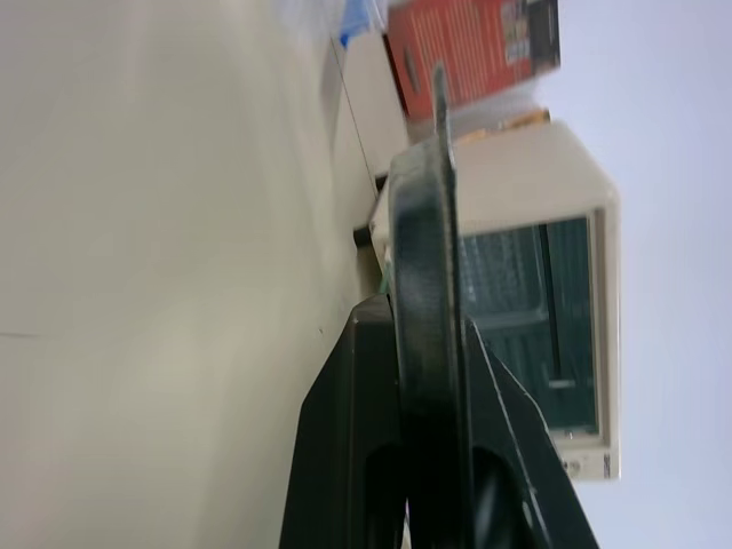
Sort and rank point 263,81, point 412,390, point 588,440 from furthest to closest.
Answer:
point 588,440 > point 263,81 > point 412,390

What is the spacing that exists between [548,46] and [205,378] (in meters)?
0.678

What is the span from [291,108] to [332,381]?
0.226 m

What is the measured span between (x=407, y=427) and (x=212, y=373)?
4.88 inches

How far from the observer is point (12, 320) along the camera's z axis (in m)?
0.106

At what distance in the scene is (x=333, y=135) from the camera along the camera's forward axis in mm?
324

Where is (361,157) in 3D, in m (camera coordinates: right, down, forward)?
(-0.003, -0.107, 0.404)

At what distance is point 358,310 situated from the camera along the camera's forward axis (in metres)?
0.080

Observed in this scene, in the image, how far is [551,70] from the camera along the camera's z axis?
65.6 cm

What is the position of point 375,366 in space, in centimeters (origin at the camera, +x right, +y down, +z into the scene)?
(0.2, 1.4, 6.9)

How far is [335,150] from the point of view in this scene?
0.326 metres

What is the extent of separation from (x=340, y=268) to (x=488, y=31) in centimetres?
50.2

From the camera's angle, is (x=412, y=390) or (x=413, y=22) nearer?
(x=412, y=390)

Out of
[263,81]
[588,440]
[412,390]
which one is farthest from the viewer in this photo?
[588,440]

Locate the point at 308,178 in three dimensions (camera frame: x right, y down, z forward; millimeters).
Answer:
(-35, -59, 272)

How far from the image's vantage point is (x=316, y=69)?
0.305m

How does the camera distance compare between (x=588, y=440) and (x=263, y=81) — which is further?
(x=588, y=440)

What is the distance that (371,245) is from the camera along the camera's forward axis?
1.230 feet

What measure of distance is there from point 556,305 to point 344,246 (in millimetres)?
237

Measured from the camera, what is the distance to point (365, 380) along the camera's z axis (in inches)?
2.63

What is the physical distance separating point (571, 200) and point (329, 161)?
168mm

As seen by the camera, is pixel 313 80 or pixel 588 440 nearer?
pixel 313 80

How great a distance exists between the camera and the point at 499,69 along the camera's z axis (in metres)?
0.656
